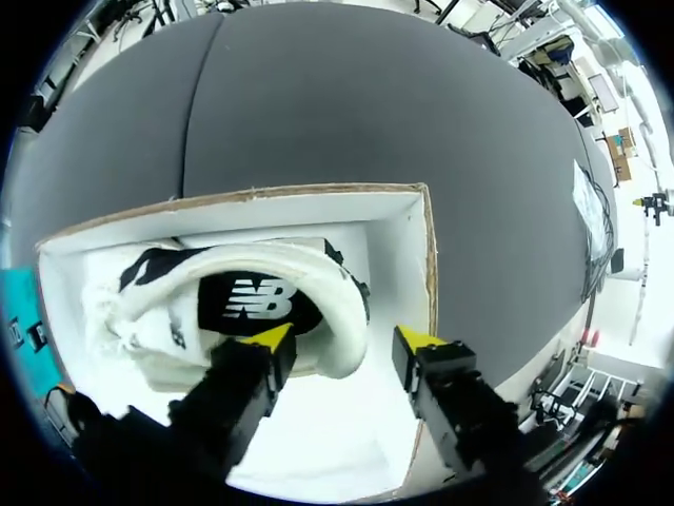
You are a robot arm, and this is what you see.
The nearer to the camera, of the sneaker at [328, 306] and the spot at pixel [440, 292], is the sneaker at [328, 306].
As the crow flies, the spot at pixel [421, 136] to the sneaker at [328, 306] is 221mm.
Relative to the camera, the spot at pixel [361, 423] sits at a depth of 208mm.
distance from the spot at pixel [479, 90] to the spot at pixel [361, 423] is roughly 518mm
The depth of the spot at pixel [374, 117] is 207mm.
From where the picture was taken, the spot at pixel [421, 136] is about 219mm away.
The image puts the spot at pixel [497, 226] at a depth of 244mm.
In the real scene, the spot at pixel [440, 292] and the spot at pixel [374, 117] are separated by 205mm, point to point.
